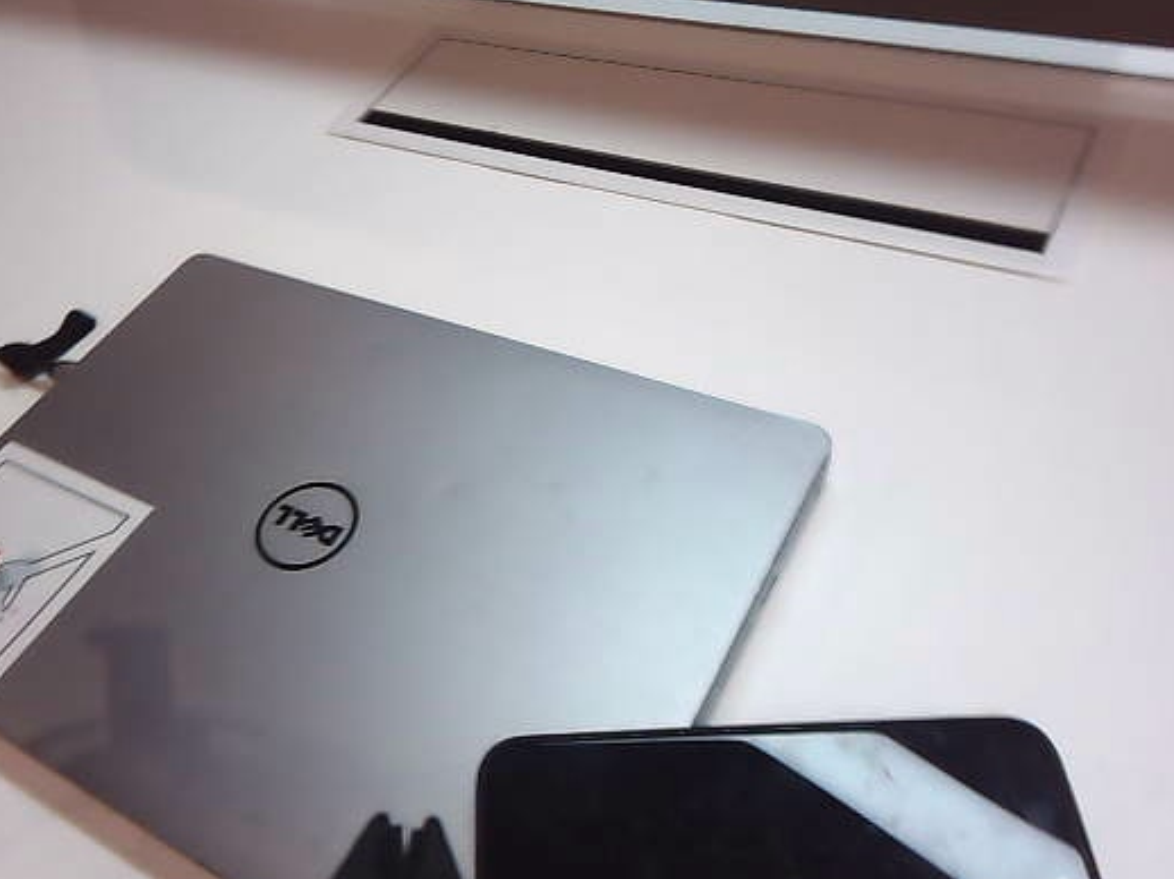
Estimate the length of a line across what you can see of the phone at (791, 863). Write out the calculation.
Actual size ≈ 16.3 cm
Edges: (477, 863), (1095, 863)
Size in pixels = 1095 - 477 = 618 px
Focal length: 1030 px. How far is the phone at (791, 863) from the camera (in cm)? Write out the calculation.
Distance from the camera = focal length × actual size / size in pixels = 1030 × 16.3 / 618 = 27.2 cm
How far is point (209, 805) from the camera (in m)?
0.322
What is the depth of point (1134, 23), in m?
0.477
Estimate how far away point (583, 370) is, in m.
0.412
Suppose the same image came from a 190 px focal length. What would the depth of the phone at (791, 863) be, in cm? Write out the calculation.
Distance from the camera = focal length × actual size / size in pixels = 190 × 16.3 / 618 = 5.0 cm
